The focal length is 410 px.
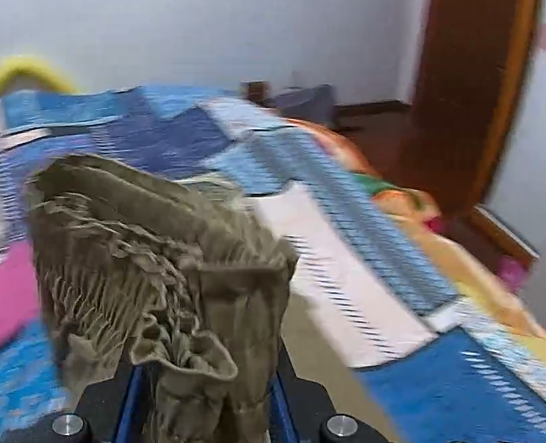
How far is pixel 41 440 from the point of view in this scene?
60 millimetres

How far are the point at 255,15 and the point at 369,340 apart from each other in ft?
5.39

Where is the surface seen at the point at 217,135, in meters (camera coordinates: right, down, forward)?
(-0.095, -0.150, 0.691)

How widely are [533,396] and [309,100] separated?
160.6 cm

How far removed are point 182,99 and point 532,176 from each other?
3.976ft

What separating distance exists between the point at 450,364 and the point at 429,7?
2258 mm

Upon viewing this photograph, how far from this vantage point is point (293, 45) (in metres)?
1.86

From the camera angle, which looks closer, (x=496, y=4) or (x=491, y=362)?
(x=491, y=362)

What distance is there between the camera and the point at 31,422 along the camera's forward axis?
24.6cm

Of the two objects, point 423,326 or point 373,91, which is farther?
point 373,91

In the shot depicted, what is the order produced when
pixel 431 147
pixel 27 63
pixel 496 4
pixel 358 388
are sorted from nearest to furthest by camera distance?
1. pixel 358 388
2. pixel 27 63
3. pixel 496 4
4. pixel 431 147

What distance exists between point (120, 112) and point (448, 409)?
75.3 centimetres

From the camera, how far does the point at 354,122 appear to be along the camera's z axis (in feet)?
7.38

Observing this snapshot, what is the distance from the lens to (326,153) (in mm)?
665

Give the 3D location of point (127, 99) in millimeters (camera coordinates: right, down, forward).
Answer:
(-301, -266, 796)

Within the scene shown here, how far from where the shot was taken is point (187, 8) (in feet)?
4.83

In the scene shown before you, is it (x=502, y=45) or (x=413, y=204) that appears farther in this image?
(x=502, y=45)

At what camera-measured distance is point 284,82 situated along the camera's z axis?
6.429 ft

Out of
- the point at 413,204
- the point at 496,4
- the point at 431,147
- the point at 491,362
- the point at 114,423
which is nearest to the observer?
the point at 114,423

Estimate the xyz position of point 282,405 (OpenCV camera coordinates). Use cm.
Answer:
(0.3, 4.2, 8.7)

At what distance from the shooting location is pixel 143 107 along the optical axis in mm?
770

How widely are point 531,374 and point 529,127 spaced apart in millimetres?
1167

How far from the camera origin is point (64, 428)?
64mm
